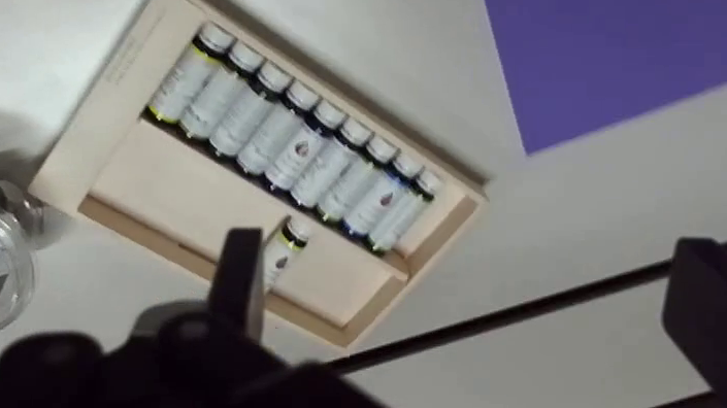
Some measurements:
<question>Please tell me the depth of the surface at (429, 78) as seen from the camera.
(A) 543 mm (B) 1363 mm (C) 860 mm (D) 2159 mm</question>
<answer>A</answer>
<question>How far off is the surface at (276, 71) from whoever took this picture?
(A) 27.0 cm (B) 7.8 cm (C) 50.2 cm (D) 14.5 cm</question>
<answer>C</answer>
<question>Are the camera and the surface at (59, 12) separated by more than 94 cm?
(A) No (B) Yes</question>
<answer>A</answer>
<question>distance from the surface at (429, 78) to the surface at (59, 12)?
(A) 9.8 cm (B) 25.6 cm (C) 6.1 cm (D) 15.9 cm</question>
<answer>B</answer>
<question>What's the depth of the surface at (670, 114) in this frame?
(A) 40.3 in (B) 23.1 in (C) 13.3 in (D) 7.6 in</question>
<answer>B</answer>
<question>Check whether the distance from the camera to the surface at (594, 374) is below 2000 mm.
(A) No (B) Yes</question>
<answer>B</answer>
